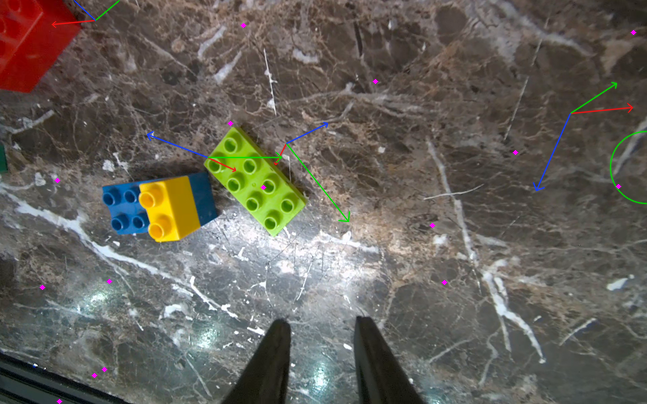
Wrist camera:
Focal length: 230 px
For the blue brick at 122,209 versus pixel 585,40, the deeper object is the blue brick at 122,209.
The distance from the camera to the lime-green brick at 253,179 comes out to 14.5 cm.
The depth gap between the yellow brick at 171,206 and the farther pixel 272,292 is 5.1 cm.
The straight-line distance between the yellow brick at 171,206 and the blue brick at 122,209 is 5.5 cm.
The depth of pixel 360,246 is 15.8 cm.
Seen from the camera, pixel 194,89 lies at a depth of 14.5 cm.
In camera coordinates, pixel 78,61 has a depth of 14.9 cm.
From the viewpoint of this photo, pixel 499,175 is 13.7 cm away.
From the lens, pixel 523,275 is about 15.0 cm away.
